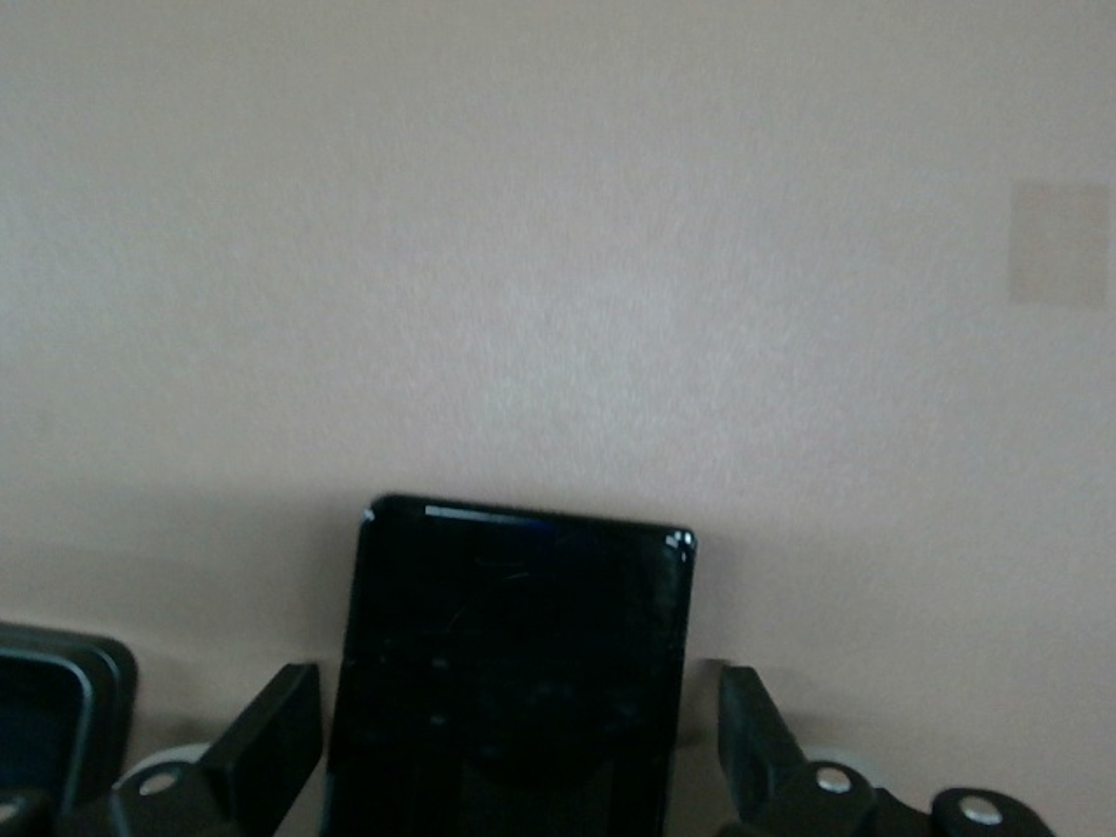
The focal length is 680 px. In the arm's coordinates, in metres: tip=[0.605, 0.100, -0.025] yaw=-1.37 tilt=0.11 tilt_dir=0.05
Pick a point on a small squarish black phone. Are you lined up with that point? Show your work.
Small squarish black phone: at (515, 663)
Spot straight below the gripper: (521, 681)
Error right in the picture ≈ 0.000 m
Error up in the picture ≈ 0.012 m
Picture right, in the arm's axes = (cos(yaw), sin(yaw)) = (cos(-1.37), sin(-1.37)) = (0.199, -0.980)
Picture up, in the arm's axes = (-sin(yaw), cos(yaw)) = (0.980, 0.199)
Move = error right × picture right + error up × picture up = 0.000 × (0.199, -0.980) + 0.012 × (0.980, 0.199) = (0.012, 0.002) m
Goal = tip + move = (0.605, 0.100) + (0.012, 0.002) = (0.617, 0.102) m
Distance to move = √(0.012² + 0.002²) = 0.012 m
Lined up (within 0.02 m)? 0.012 < 0.02, so yes
